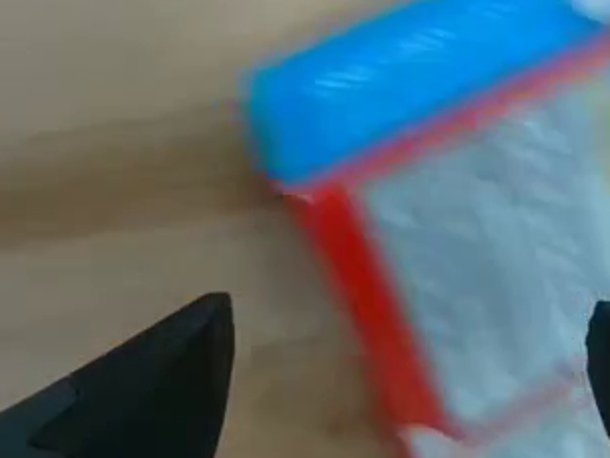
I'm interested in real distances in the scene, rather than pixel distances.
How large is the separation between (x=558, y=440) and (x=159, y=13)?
0.11 meters

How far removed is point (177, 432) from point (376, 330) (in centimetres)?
3.8

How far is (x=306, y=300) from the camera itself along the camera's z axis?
5.00 inches

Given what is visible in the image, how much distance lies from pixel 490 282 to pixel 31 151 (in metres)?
0.08

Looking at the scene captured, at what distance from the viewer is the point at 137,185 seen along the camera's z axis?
114mm

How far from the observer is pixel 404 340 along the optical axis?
109mm

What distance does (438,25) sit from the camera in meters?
0.10

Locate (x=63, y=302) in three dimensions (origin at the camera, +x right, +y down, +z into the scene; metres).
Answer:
(-0.041, 0.013, 0.116)

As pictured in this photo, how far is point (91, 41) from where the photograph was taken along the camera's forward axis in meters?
0.11

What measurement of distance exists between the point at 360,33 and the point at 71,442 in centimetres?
6.9

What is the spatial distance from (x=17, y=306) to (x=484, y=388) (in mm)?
83

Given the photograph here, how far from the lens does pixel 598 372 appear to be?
3.92 inches

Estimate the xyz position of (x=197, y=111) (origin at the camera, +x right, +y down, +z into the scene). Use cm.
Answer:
(-1.8, -2.0, 11.3)

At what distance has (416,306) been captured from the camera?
0.355ft

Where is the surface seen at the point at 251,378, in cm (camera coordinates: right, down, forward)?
(-1.0, 2.9, 12.8)

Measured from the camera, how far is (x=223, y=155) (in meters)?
0.12

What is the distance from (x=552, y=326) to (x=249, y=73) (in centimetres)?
7.1

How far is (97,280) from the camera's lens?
0.12 m
